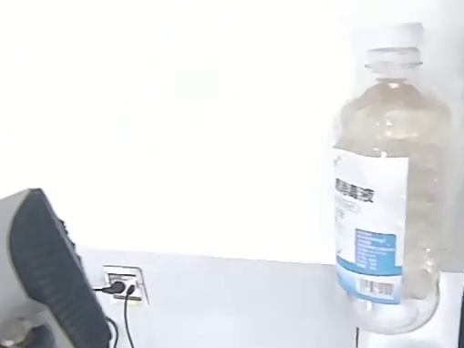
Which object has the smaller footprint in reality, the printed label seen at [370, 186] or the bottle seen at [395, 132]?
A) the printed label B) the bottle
A

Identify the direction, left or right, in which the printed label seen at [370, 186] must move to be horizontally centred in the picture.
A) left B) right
A

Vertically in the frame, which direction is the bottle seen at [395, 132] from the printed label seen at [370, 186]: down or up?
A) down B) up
B

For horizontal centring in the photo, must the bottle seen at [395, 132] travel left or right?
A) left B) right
A

